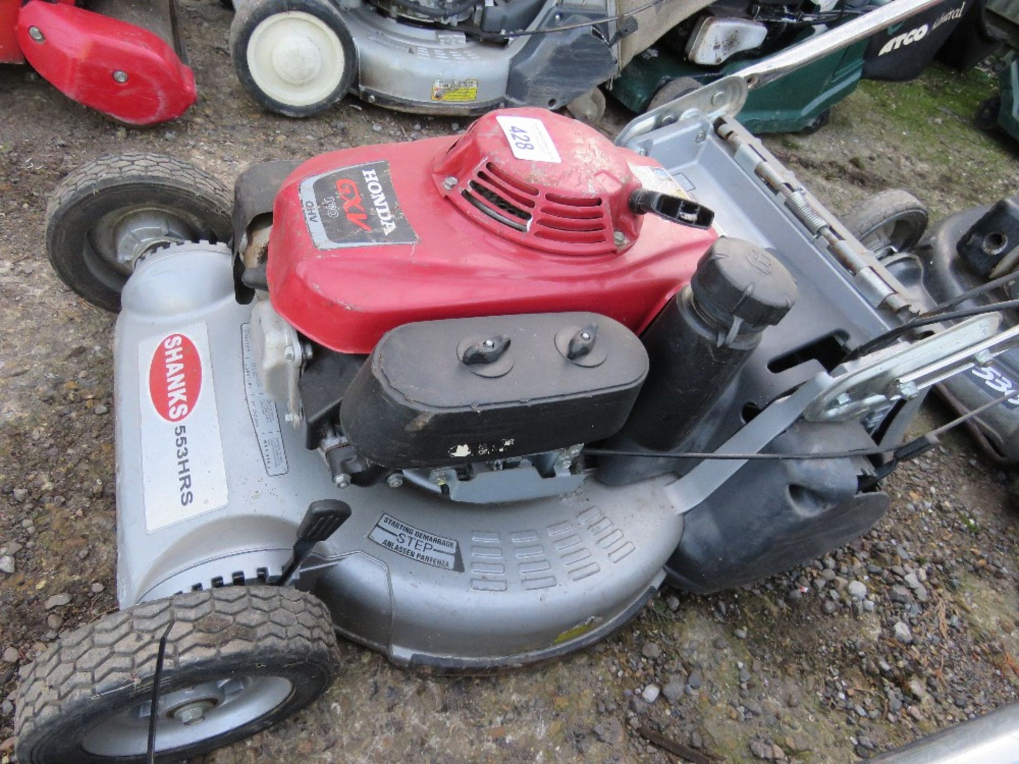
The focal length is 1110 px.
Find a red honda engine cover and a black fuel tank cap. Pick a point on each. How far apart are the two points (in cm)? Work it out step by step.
Red honda engine cover: at (475, 231), depth: about 78.4 cm
Black fuel tank cap: at (743, 283), depth: about 74.3 cm
Offset in the image plane: about 18.5 cm
Depth offset = 78.4 - 74.3 = 4.1 cm
Straight-line distance = sqrt(offset in the image plane^2 + depth offset^2) = sqrt(18.5^2 + 4.1^2) = 18.9 cm
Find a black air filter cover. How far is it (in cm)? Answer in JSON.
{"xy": [493, 389], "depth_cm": 70.9}
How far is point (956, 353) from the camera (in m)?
0.843
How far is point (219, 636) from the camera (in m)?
0.743
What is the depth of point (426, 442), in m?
0.716
